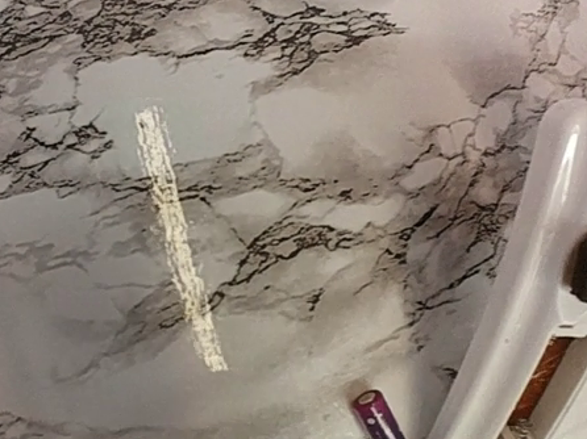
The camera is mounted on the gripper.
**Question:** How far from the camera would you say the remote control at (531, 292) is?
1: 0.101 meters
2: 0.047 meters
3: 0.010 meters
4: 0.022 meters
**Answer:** 1

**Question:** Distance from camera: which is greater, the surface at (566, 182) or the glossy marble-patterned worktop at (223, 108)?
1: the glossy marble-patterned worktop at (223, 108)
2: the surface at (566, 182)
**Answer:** 1

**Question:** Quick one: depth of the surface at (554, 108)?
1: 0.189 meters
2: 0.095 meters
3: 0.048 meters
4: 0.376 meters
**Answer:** 2

